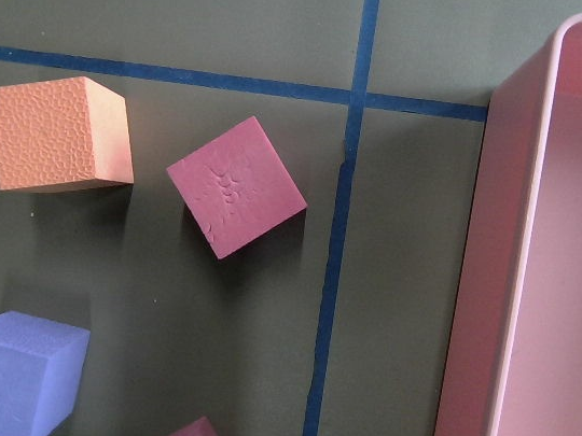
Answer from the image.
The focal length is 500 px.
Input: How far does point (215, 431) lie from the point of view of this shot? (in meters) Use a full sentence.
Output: The range from the camera to point (215, 431) is 0.35 meters.
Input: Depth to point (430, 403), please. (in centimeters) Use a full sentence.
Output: The camera is separated from point (430, 403) by 34 centimeters.
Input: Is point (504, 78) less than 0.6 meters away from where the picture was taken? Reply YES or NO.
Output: YES
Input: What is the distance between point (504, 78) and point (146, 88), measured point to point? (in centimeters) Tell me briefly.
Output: Straight-line distance, point (504, 78) to point (146, 88): 24 centimeters.
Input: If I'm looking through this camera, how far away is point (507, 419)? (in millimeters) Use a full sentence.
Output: The depth of point (507, 419) is 341 millimeters.
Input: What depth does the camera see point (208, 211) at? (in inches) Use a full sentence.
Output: The camera sees point (208, 211) at a depth of 11 inches.
